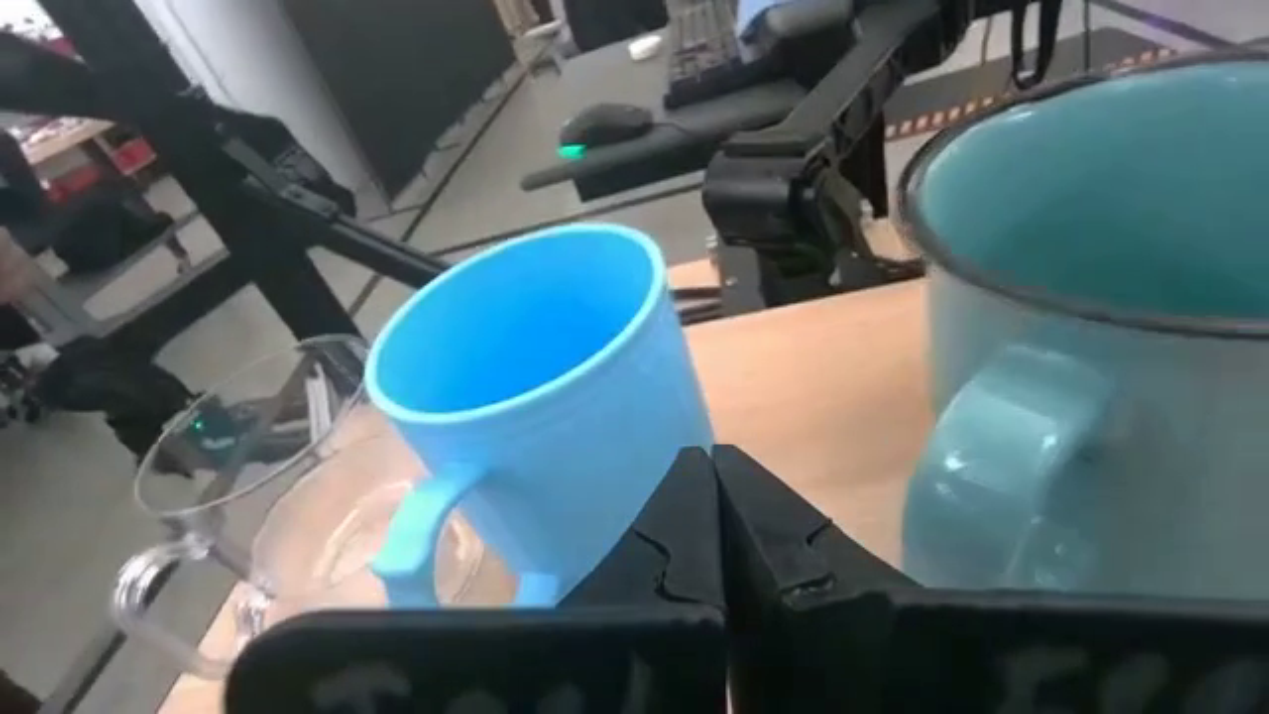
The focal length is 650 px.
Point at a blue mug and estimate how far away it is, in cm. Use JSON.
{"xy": [548, 437], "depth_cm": 14.7}
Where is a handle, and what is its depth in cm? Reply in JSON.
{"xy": [988, 536], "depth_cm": 11.7}
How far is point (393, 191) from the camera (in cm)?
357.4
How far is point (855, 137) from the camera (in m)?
0.44
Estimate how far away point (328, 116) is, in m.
3.35
